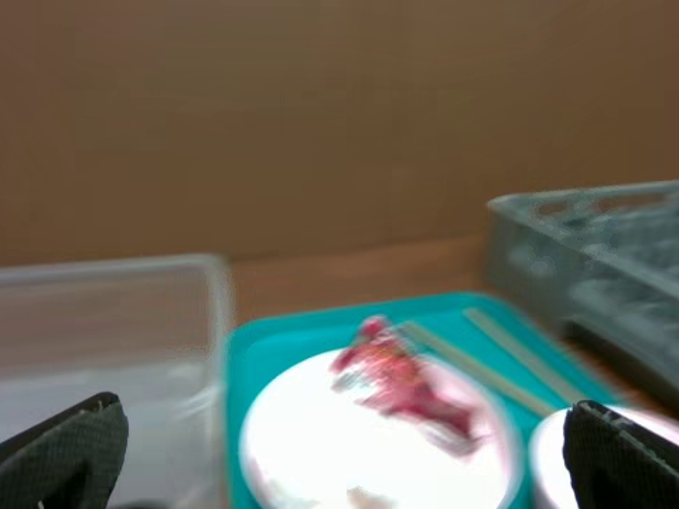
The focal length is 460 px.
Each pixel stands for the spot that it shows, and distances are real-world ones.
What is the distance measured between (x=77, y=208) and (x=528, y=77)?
62.6 cm

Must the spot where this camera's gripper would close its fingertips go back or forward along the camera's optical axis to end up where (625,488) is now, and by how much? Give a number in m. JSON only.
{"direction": "back", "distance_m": 0.020}

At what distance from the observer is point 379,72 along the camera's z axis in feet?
1.92

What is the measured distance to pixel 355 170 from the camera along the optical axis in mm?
627

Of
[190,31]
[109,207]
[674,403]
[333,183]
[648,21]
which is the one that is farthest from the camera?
[648,21]

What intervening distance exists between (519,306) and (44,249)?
567 millimetres

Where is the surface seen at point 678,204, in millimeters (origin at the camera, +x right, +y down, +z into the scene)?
(504, -75, 667)

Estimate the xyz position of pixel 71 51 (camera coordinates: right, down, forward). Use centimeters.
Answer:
(-27.9, -21.2, 48.0)

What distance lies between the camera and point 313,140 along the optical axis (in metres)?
0.59

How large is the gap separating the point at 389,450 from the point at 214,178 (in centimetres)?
39.1

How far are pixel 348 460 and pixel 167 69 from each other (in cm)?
44.5

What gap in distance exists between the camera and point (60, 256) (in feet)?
1.83

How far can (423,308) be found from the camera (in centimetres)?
50.2

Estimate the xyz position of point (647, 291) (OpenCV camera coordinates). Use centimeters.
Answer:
(26.6, 3.2, 38.9)

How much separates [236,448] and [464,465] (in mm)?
158

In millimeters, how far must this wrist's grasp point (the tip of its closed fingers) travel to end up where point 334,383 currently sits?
293

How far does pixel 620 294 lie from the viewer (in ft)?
1.36

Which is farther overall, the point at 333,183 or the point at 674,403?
the point at 333,183

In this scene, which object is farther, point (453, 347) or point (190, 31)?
point (190, 31)

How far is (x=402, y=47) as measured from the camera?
58.3 centimetres

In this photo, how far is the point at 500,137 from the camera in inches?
26.75

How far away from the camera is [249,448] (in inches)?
11.87

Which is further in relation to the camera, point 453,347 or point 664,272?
point 664,272

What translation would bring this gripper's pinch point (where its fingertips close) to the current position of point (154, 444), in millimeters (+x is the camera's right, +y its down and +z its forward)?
(-133, 103, 235)

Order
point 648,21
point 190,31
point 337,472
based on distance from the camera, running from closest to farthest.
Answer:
point 337,472
point 190,31
point 648,21

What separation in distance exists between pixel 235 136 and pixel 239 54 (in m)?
0.09

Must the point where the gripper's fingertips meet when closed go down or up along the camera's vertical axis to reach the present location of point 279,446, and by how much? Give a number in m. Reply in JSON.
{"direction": "down", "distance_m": 0.099}
